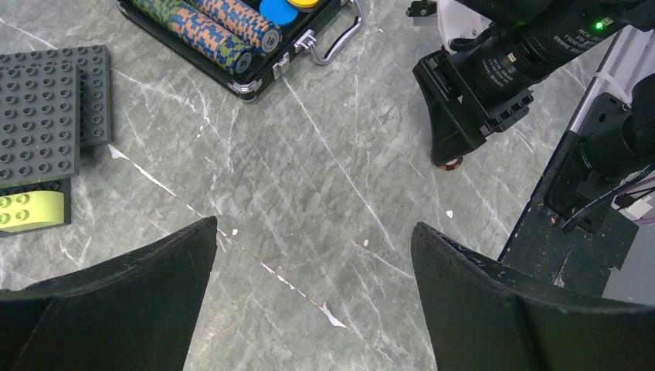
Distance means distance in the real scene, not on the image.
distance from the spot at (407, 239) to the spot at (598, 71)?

39.3 centimetres

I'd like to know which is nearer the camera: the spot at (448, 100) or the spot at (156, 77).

The spot at (448, 100)

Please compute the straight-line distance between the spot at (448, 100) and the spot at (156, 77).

33.7 centimetres

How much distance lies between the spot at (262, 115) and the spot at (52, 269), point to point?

26.8 centimetres

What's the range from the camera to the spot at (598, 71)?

47.9 centimetres

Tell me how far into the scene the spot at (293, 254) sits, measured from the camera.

35.8 centimetres

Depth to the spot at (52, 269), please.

33.0 centimetres

